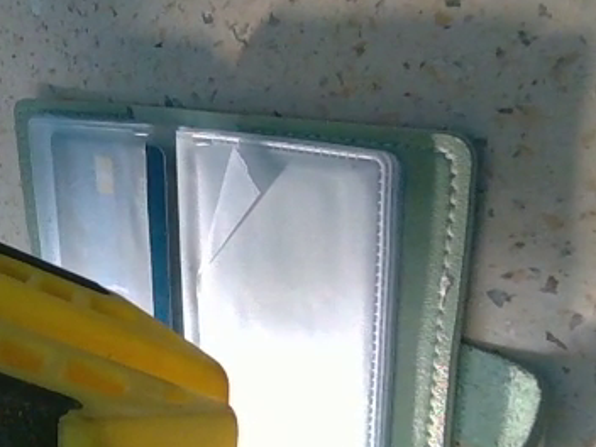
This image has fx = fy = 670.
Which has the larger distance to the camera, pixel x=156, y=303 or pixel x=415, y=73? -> Pixel x=156, y=303.
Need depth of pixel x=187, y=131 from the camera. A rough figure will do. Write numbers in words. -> Six inches.
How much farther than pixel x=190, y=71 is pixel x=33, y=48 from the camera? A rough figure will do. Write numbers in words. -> Two inches.
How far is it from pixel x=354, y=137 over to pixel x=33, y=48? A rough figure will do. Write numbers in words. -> Five inches.
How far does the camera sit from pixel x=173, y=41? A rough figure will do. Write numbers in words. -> Seven inches.
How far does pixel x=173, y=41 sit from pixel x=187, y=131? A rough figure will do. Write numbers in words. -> One inch.
